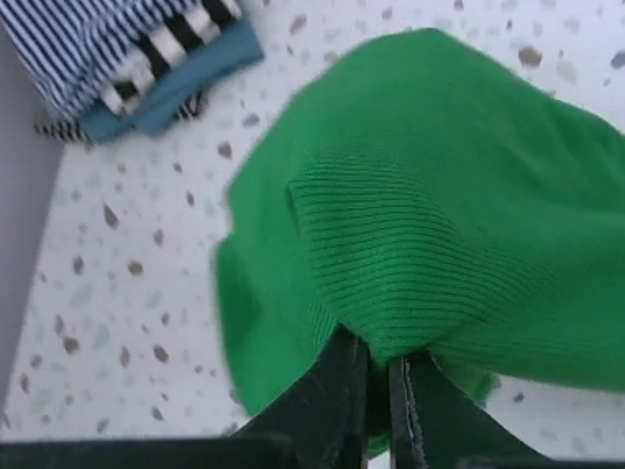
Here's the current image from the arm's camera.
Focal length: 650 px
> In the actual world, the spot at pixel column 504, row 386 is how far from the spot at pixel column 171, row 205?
36.5 cm
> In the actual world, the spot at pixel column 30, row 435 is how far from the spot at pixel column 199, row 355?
21.7 cm
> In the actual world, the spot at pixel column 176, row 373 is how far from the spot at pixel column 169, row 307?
6.3 cm
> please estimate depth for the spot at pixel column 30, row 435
68.0 cm
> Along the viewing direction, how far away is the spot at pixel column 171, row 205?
65.7 cm
